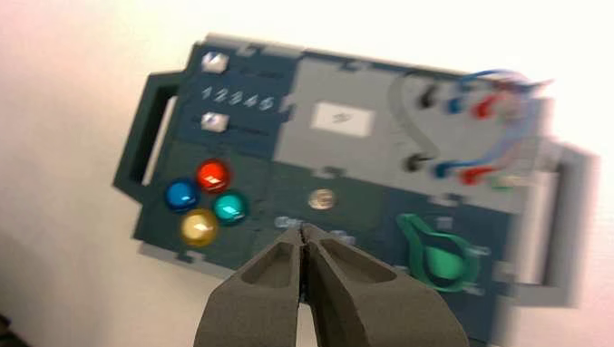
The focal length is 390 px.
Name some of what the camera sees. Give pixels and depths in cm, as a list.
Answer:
- yellow button (198, 226): 32.8 cm

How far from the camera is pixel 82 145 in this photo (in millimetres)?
462

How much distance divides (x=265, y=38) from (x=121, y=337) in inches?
15.06

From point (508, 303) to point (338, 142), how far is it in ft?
0.587

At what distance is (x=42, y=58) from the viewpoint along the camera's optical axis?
0.496 metres

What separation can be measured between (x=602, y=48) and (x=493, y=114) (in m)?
0.192

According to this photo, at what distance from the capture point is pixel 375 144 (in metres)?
0.337

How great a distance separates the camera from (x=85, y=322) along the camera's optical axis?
416 mm

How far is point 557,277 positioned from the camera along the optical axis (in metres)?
0.300

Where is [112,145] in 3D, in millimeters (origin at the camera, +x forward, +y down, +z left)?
(458, -35, 240)

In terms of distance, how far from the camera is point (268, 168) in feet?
1.118

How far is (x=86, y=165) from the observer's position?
0.456 metres

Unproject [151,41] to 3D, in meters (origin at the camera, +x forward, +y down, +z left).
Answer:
(0.482, -0.171, 0.201)

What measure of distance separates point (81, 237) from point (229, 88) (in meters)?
0.263

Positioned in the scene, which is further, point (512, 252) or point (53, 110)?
point (53, 110)

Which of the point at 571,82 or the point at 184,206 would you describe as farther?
the point at 571,82

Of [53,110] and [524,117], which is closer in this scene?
[524,117]

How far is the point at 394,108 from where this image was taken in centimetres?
34.1
